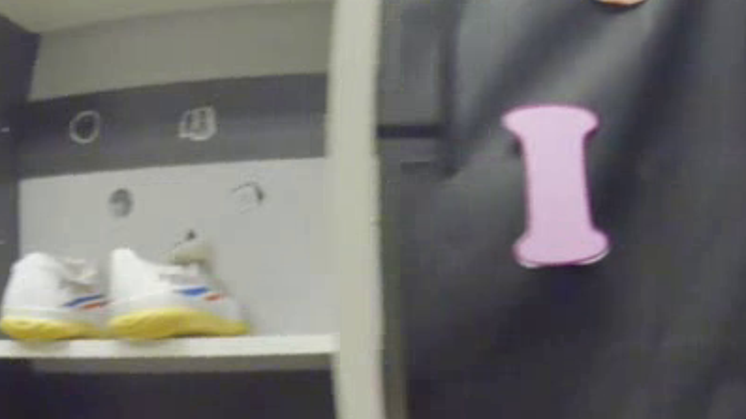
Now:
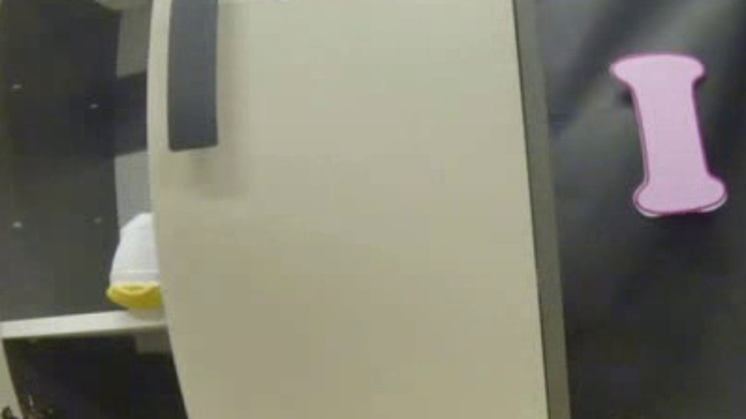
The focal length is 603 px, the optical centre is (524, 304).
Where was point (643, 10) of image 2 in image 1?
[545, 60]
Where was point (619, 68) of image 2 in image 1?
[511, 119]
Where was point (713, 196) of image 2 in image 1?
[593, 249]
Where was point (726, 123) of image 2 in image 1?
[614, 176]
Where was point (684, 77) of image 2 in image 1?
[576, 130]
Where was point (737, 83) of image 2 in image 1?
[630, 137]
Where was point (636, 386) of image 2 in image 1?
out of view
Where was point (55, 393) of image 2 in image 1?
out of view
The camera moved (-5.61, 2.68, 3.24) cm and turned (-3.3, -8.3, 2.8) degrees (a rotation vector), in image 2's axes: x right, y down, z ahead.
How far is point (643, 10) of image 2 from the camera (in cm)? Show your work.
Same point in image 1: (545, 60)
Lens distortion: too large to triangulate
Depth by eye ≈ 93.1 cm
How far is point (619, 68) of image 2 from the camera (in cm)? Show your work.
Same point in image 1: (511, 119)
Lens distortion: too large to triangulate
Depth by eye ≈ 92.3 cm
